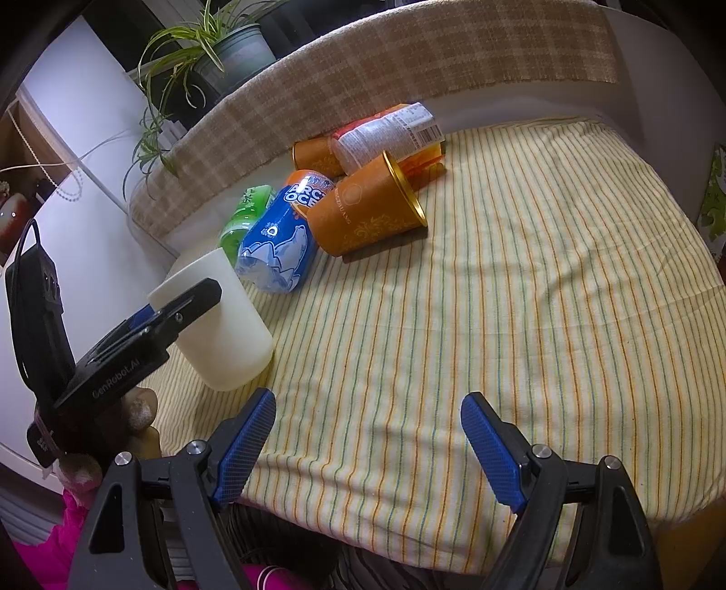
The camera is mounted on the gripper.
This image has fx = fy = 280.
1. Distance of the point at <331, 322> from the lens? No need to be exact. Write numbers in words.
twenty-two centimetres
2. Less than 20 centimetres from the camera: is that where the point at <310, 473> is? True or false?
true
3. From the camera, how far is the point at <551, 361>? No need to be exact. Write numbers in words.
thirteen centimetres
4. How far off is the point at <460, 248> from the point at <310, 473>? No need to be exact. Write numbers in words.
nineteen centimetres
